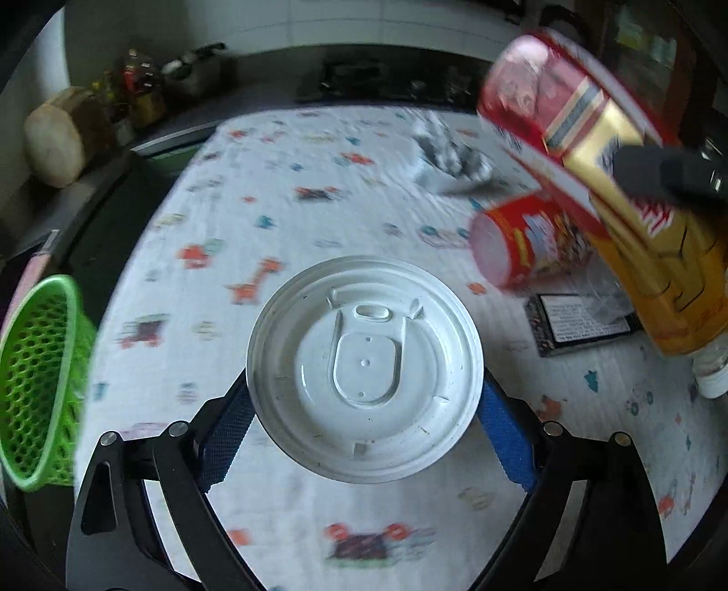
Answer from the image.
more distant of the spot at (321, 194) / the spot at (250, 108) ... the spot at (250, 108)
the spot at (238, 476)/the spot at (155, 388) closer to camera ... the spot at (238, 476)
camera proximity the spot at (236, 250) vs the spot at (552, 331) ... the spot at (552, 331)
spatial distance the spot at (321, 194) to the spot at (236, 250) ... 10.1 centimetres
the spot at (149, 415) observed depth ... 13.3 centimetres
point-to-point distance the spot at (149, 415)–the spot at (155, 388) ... 2.1 centimetres
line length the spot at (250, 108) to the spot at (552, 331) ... 71.9 centimetres
